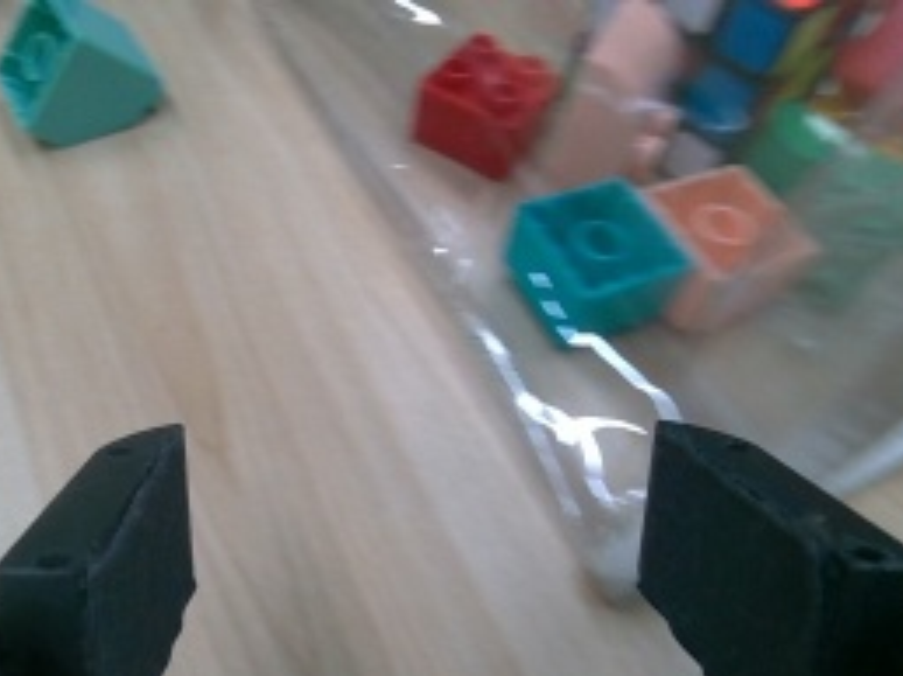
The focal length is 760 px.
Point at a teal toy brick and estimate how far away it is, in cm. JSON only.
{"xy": [78, 78], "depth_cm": 20.6}
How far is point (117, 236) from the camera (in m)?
0.204
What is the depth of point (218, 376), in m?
0.183
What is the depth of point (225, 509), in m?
0.165
